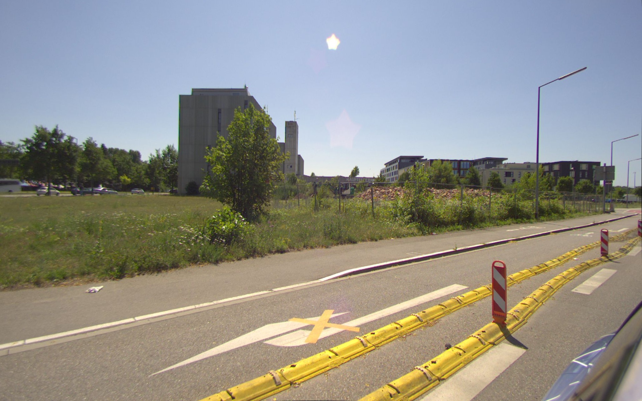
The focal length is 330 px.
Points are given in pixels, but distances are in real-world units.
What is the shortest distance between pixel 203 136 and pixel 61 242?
76290 millimetres

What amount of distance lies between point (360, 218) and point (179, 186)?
7271 cm

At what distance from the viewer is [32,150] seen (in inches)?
1931

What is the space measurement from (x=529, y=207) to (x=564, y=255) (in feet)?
50.7

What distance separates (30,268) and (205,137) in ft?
258

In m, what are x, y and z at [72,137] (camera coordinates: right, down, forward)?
(-38.05, -8.83, 51.75)

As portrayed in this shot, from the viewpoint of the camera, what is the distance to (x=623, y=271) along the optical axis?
22.5ft

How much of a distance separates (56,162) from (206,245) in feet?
186

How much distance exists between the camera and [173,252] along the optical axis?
265 inches

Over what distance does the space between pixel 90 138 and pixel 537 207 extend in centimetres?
6827

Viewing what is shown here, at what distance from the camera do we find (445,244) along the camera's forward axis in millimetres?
10029

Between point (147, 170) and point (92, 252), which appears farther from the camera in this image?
point (147, 170)

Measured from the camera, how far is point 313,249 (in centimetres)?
852

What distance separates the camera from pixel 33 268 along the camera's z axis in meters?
5.62

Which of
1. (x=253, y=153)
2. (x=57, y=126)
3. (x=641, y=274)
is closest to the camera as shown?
(x=641, y=274)

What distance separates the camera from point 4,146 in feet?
236

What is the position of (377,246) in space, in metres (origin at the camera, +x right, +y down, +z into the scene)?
(1.70, 1.35, 9.29)

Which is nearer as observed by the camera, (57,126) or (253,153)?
(253,153)

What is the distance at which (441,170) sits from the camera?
68.4 metres

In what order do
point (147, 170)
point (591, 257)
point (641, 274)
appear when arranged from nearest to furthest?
point (641, 274)
point (591, 257)
point (147, 170)

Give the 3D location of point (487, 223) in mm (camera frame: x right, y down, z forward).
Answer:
(8522, 1279, 16556)

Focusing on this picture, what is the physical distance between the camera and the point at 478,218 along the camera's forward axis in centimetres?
1664

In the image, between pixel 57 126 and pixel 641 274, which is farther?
pixel 57 126
